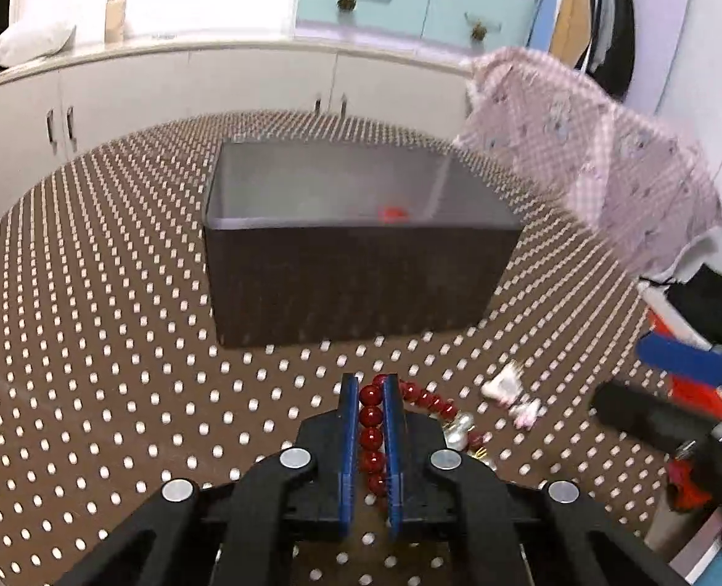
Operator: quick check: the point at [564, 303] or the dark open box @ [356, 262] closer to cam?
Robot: The dark open box @ [356, 262], it seems.
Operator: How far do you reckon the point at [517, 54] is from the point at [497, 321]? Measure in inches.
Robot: Around 41.8 inches.
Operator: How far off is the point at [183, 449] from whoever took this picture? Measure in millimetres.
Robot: That's 126 millimetres.
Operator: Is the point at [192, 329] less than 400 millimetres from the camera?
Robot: Yes
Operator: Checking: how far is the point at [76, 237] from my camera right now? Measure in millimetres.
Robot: Close to 205 millimetres.
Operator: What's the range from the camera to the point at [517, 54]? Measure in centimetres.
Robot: About 89.4 centimetres.
